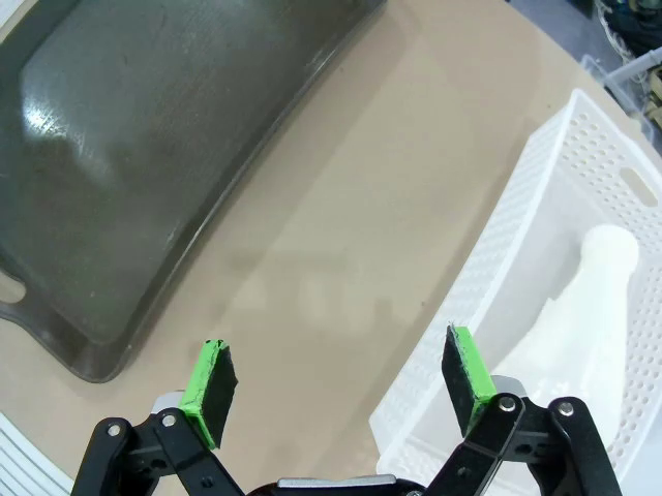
<question>What's the depth to pixel 572,189 (cm)? Return JSON.</question>
<answer>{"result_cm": 28.6}</answer>
<question>How far does the camera sit from pixel 274,442 (cm)? Return JSON.</question>
<answer>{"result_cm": 23.4}</answer>
<question>How far is pixel 572,189 away from pixel 384,402 (cm)? Return JSON.</question>
<answer>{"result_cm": 24.5}</answer>
<question>Guess how far pixel 606,244 is from the lens. (Unit: cm) Return JSON.</question>
<answer>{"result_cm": 23.9}</answer>
<question>I'd like to know the distance between pixel 186,82 and pixel 606,244. (Unit: cm) Return JSON.</question>
<answer>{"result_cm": 34.4}</answer>
<question>Say the depth of pixel 186,82. (Unit: cm) Return JSON.</question>
<answer>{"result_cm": 24.2}</answer>
<question>what is distance of pixel 504,182 to the camera
(Unit: cm) Return JSON.</question>
<answer>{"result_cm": 27.6}</answer>
<question>How far from the camera would you say pixel 384,402 is (cm)? Return JSON.</question>
<answer>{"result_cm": 24.1}</answer>
